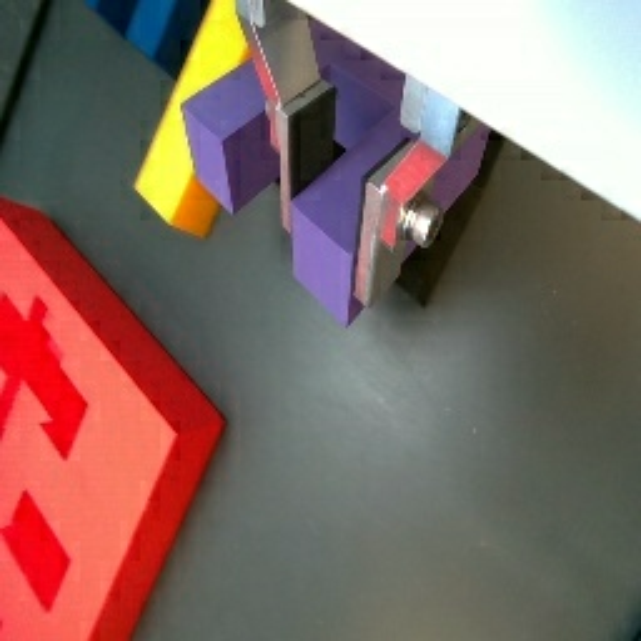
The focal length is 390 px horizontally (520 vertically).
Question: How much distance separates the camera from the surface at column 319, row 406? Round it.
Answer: 25cm

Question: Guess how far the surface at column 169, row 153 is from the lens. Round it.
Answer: 25cm

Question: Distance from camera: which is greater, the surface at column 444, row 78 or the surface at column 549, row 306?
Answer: The surface at column 549, row 306

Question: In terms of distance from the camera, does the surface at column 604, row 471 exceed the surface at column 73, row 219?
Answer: No

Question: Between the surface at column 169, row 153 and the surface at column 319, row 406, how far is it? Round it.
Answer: 15cm

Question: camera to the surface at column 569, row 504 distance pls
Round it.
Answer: 20cm

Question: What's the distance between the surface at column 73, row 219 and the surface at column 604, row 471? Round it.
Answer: 39cm

